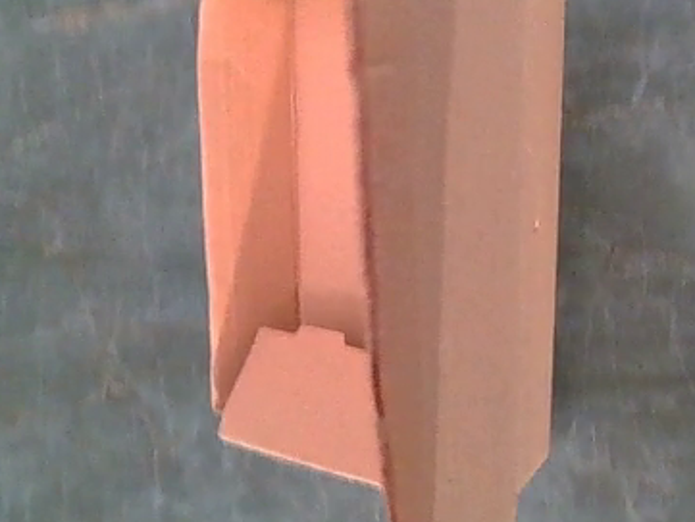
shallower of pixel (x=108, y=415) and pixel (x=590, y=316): pixel (x=590, y=316)
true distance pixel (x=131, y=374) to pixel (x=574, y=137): 203 millimetres
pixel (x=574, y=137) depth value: 246 millimetres
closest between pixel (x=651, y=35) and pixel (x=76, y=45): pixel (x=651, y=35)
